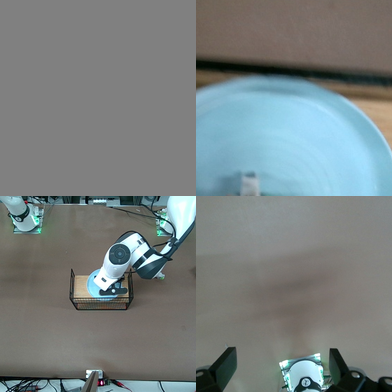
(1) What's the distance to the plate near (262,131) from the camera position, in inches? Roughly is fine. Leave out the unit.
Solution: 7
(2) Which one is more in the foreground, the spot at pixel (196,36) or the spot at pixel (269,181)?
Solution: spot at pixel (269,181)
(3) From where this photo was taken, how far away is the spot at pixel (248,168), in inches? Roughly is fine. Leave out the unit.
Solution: 7
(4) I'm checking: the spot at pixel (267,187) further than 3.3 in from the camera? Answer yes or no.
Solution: yes
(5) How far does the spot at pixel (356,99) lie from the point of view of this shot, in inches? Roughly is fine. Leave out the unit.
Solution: 7
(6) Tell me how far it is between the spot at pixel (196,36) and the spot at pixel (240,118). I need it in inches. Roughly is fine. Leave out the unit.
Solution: 7
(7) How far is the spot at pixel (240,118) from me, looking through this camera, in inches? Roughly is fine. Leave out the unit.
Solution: 7
